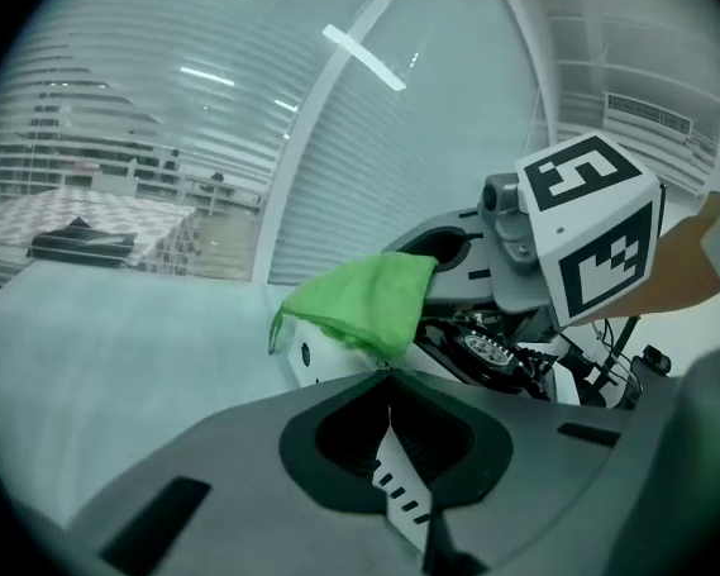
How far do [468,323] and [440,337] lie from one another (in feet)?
0.331

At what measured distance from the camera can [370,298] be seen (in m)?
0.118

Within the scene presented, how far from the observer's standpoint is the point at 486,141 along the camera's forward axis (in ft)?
1.776

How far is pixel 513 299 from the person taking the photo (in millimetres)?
81

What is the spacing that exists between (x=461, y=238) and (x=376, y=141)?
0.391 m

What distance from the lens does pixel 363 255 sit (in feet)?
1.675

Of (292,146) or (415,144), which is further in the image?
(415,144)

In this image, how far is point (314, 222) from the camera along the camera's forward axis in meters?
0.400

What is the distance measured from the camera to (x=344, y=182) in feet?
1.279

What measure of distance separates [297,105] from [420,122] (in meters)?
0.329

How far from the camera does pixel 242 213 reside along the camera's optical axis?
12.04 inches

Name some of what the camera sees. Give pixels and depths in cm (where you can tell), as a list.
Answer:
- burner (485, 347): 22.9 cm
- cloth (358, 301)

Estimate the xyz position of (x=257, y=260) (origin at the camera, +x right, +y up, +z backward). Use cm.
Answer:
(-19.5, 5.0, -34.3)

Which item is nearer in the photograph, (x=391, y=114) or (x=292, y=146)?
(x=292, y=146)

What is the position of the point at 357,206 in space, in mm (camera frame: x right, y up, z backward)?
(-8, 194, -435)

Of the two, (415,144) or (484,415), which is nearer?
(484,415)

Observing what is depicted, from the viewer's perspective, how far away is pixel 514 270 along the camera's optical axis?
8.5 centimetres

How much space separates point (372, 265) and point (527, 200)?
0.100 meters
